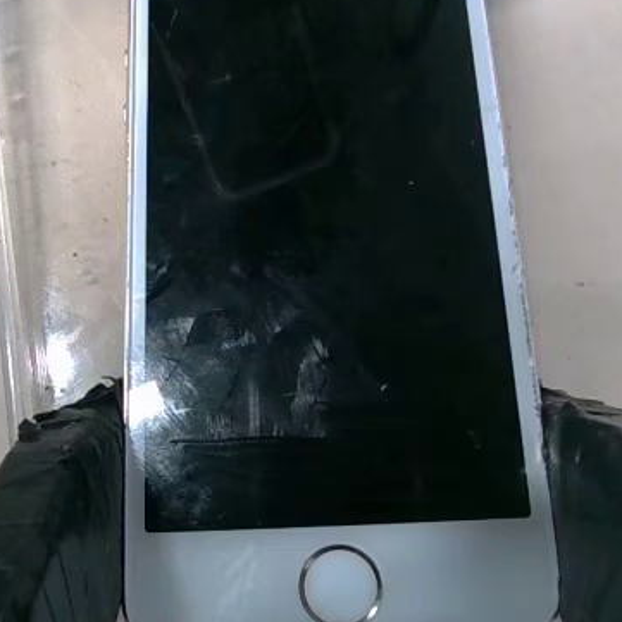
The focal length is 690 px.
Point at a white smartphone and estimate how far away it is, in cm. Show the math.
Position in the image: (338, 497)
Endpoints: (131, 303), (524, 303)
Apparent size = 524 - 131 = 393 px
True size: about 5.5 cm
Depth = focal length * true size / apparent size = 690 * 5.5 / 393 = 9.7 cm
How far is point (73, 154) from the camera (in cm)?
11.5
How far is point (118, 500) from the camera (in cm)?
8.8
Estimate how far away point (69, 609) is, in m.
0.07
